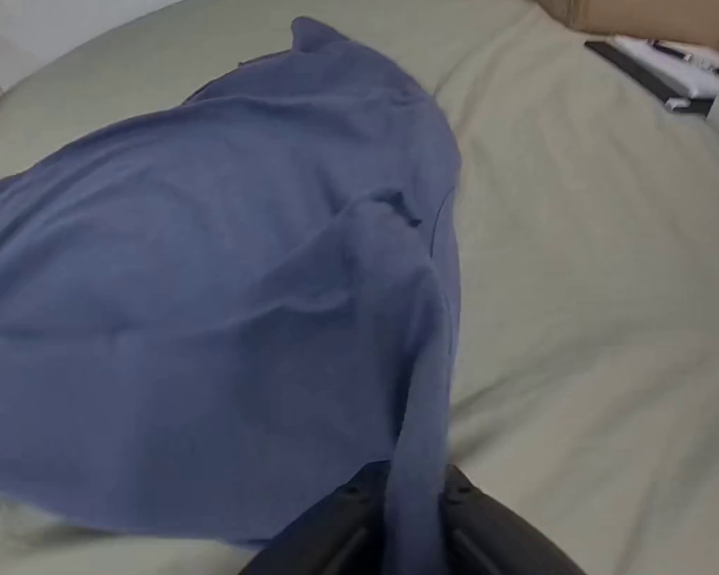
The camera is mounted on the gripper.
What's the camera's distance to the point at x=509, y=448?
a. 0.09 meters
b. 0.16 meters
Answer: b
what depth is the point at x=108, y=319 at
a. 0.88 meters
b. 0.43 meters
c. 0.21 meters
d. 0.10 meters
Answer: c
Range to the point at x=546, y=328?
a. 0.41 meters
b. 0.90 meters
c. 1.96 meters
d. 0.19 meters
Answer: d
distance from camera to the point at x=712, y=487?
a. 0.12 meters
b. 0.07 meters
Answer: a
